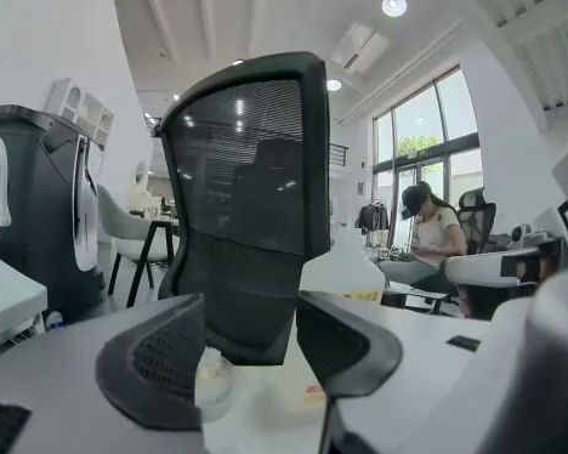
The distance between the lens and the point at (179, 64) is 4.0 m.
Relative to the camera, the point at (98, 197) sits at a depth of 0.6 m.
The distance separating the point at (98, 197) and the point at (358, 193) is roughly 6.0 m.
The camera sees the point at (358, 193) at a depth of 5.6 m.
